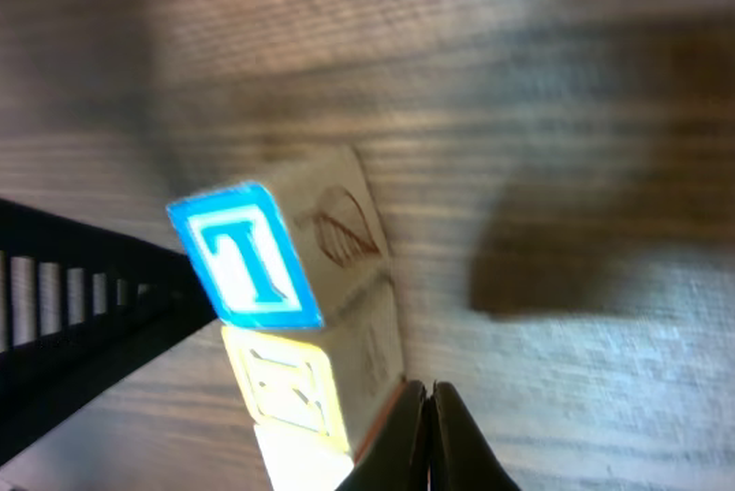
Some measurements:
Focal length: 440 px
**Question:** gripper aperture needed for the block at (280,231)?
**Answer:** About 4.2 cm.

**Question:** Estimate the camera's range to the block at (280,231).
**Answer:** Approximately 8.3 cm.

